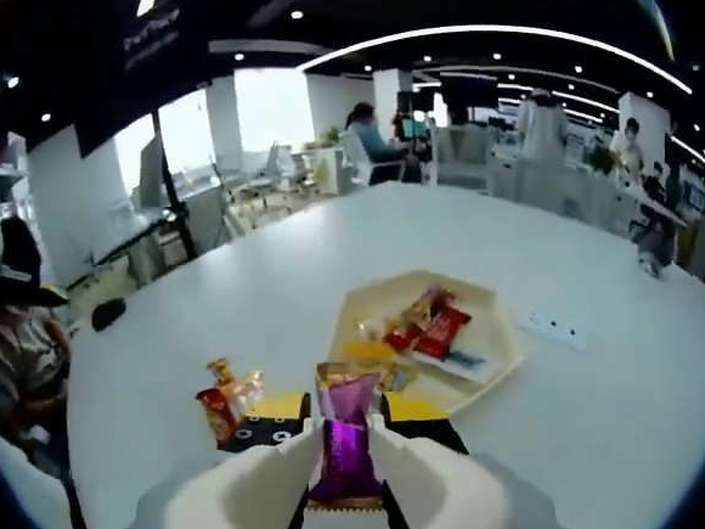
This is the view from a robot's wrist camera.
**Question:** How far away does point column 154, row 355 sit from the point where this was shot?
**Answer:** Depth: 0.275 m.

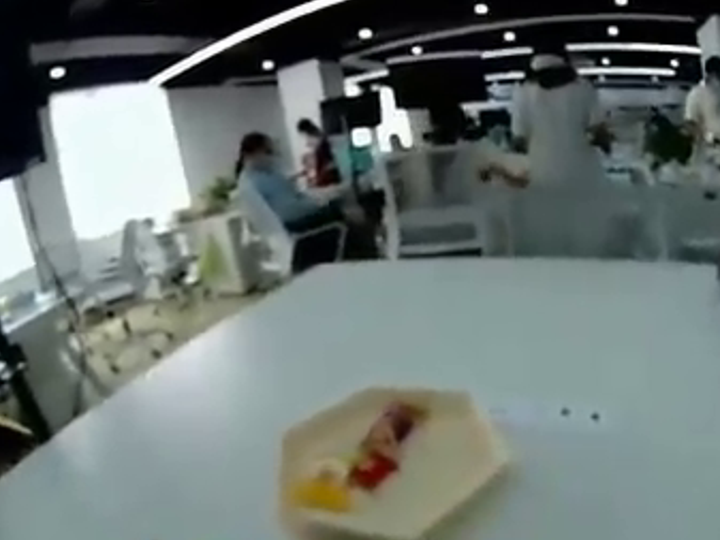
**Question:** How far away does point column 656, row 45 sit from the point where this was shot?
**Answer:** Depth: 4.850 m.

